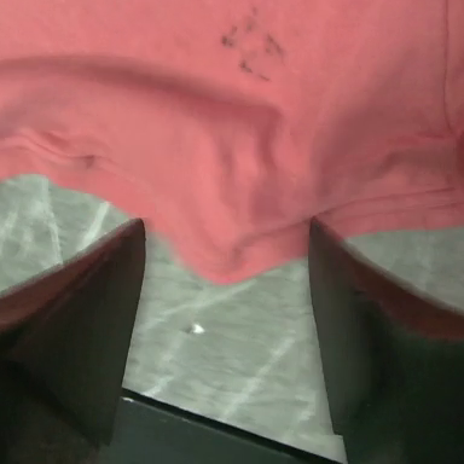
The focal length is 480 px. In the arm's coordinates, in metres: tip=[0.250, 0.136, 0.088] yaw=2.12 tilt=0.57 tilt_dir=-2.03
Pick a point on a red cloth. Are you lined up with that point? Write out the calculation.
Red cloth: pixel (238, 62)
Spot straight below the gripper: (284, 152)
Gap right in the image ≈ -0.022 m
Gap up in the image ≈ 0.038 m
Image right, in the arm's axes = (cos(yaw), sin(yaw)) = (cos(2.12), sin(2.12)) = (-0.522, 0.853)
Image up, in the arm's axes = (-sin(yaw), cos(yaw)) = (-0.853, -0.522)
Move = gap right × image right + gap up × image up = -0.022 × (-0.522, 0.853) + 0.038 × (-0.853, -0.522) = (-0.021, -0.039) m
Target = tip + move = (0.250, 0.136) + (-0.021, -0.039) = (0.229, 0.097) m
Length of the move = √((-0.021)² + (-0.039)²) = 0.044 m
Lined up (within 0.02 m)? 0.044 ≥ 0.02, so no
